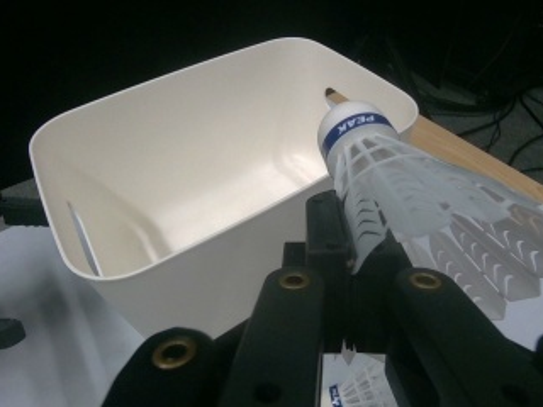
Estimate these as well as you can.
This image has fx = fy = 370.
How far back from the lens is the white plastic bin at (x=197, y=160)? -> 0.397 metres
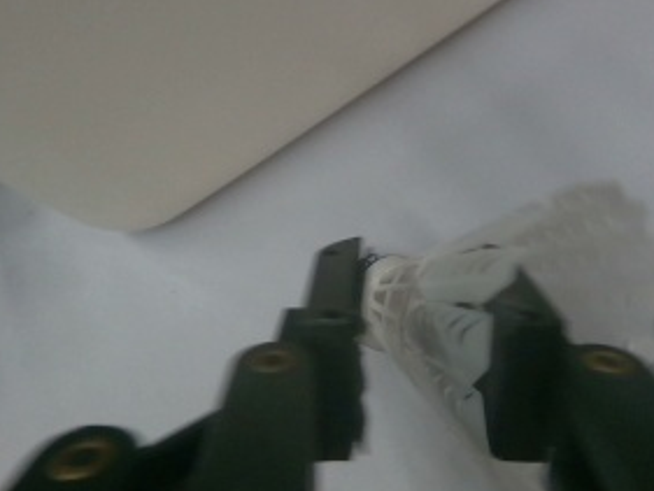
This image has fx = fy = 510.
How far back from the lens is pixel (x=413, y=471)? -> 0.135 metres
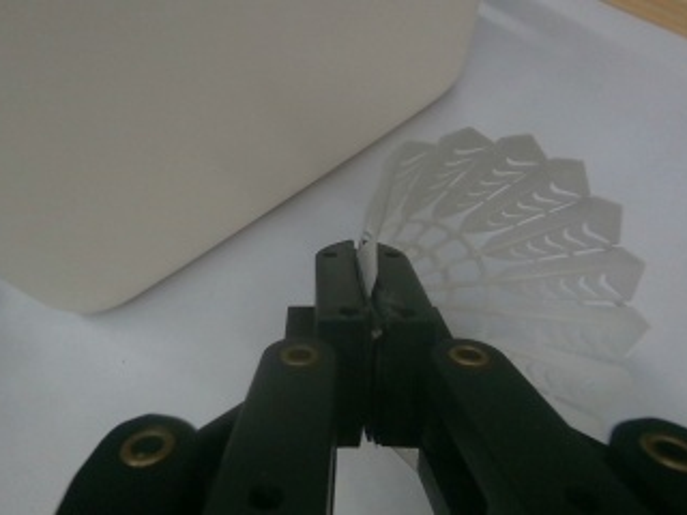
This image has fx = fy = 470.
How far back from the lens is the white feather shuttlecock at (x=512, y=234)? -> 0.167 metres
